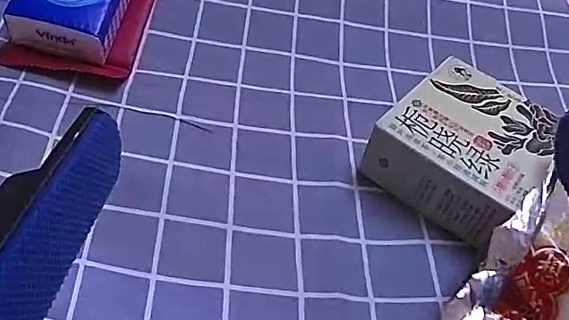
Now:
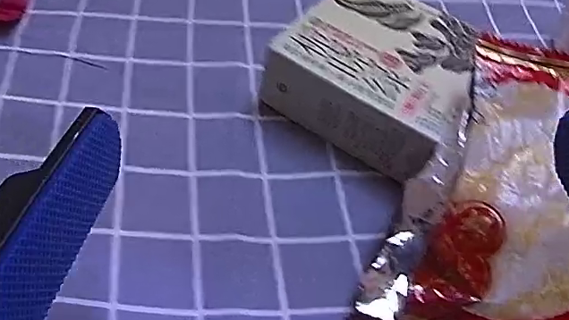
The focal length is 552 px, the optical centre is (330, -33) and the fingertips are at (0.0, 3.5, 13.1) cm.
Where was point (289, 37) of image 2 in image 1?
[394, 117]
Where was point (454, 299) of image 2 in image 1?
out of view
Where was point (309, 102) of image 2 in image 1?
[409, 177]
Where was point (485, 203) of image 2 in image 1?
[560, 249]
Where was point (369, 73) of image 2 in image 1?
[465, 154]
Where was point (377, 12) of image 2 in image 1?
[471, 97]
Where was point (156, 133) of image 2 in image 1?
[261, 197]
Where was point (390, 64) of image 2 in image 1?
[483, 146]
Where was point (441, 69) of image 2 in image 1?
[527, 151]
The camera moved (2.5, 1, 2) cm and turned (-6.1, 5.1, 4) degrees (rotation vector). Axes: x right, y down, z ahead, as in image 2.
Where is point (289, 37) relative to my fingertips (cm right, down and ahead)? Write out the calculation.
Same point in image 1: (394, 117)
Lens distortion: small
With the camera's turn undone = (394, 117) rotated by (6.1, -5.1, -4) degrees = (352, 52)
Disparity in x = 352 − 289 = 63 px
Pixels from centre = 352 − 330 = 22 px
Depth = (focal length × move right − pixels from centre × move ahead) ÷ disparity = (552 × 2.5 − 22 × 2) ÷ 63 = (1380 − 44) ÷ 63 = 1336 ÷ 63 = 21.2 cm
Right of the camera = (x − centre x) × depth ÷ focal length = (289 − 330) × 21.2 ÷ 552 = -1.6 cm
Down from the camera = (y − centre y) × depth ÷ focal length = (37 − (-33)) × 21.2 ÷ 552 = 2.7 cm
From the fingertips = (right, down, depth) − fingertips = (-1.6, 2.7, 21.2) − (0.0, 3.5, 13.1) = (-1.6, -0.8, 8.1) cm
Between the fingers? no
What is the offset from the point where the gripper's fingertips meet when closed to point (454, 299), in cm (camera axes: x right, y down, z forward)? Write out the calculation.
Same point in image 1: out of view, so can't triangulate
Depth by eye ≈ 14.2 cm
Right of the camera ≈ 3.8 cm
Down from the camera ≈ 10.1 cm
From the fingertips = (right, down, depth) − fingertips = (3.8, 10.1, 14.2) − (0.0, 3.5, 13.1) = (3.8, 6.6, 1.1) cm
Between the fingers? no
